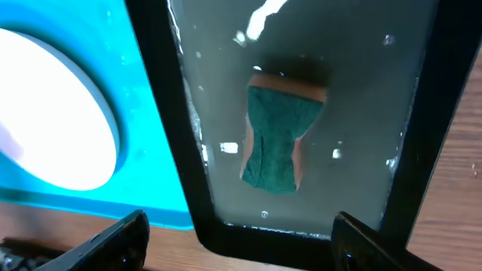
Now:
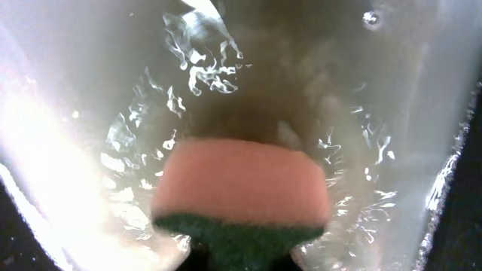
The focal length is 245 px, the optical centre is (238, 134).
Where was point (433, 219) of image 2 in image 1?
[405, 127]
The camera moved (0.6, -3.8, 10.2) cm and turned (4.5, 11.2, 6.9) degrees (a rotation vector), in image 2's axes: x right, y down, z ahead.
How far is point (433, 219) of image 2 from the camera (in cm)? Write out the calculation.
Match in image 1: (405, 127)
Lens distortion: small
Without the rotation = (405, 127) rotated by (-4.5, -11.2, -6.9) degrees = (342, 131)
Disparity in x = 342 - 433 = -91 px
Pixels from centre = 342 - 238 = 104 px
Depth = (focal length * move right - pixels from centre * move ahead) / disparity = (245 * 0.6 - 104 * 10.2) / (-91) = (147 - 1060.8) / (-91) = -913.8 / (-91) = 10.0 cm
